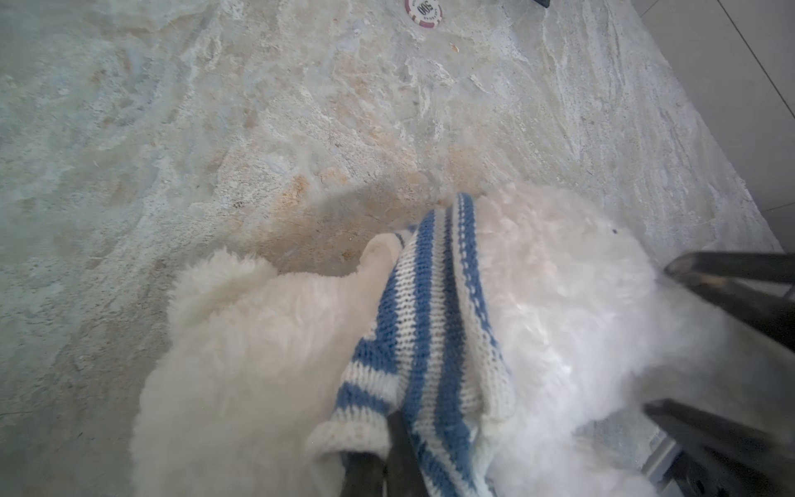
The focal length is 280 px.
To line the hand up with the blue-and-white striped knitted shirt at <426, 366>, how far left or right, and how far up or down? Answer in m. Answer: right by 0.015m, then up by 0.017m
